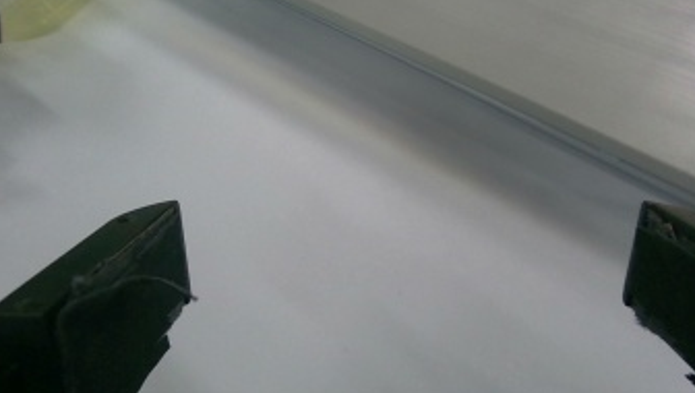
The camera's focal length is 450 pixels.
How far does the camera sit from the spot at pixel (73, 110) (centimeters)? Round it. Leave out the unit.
27
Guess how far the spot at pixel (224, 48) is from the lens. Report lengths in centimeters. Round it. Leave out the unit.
29
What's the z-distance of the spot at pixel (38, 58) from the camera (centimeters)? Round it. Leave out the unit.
31
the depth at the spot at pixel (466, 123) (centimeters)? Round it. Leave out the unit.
23
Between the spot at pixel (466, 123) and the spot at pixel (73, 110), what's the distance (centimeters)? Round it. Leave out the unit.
23
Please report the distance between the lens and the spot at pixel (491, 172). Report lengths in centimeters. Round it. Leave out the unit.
21
